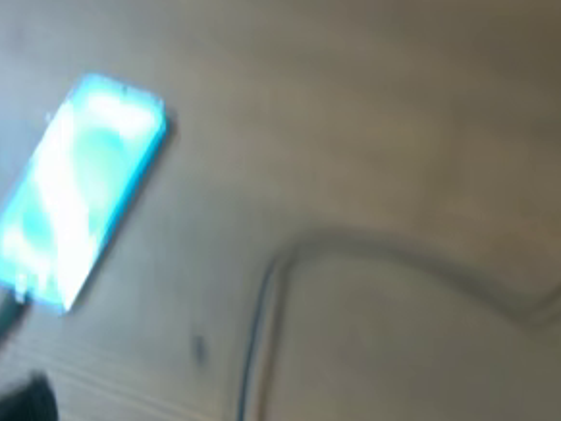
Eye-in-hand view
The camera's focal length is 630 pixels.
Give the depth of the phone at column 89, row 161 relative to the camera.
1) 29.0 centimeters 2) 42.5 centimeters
2

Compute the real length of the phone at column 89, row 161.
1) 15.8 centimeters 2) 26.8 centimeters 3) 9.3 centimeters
1

